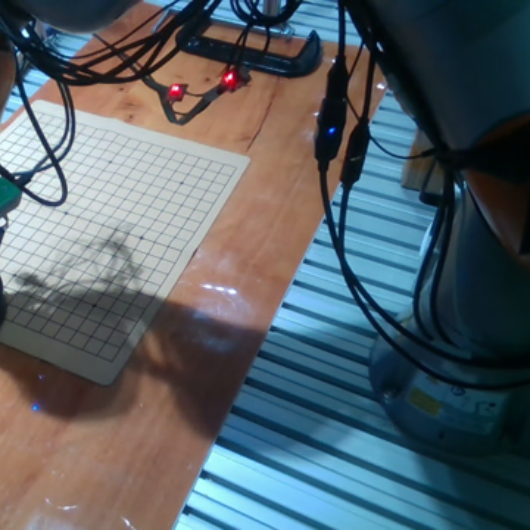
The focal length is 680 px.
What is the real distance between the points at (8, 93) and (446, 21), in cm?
39.3
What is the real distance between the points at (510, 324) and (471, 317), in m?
0.034
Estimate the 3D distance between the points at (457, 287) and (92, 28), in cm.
43.0
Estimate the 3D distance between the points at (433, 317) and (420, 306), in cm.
2.1
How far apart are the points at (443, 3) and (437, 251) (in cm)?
31.1
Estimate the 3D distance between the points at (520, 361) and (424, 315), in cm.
9.8
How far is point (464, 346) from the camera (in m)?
0.676
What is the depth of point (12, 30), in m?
0.678
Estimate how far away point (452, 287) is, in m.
0.679
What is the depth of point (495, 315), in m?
0.657
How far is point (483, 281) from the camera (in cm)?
66.5
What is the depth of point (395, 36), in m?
0.485
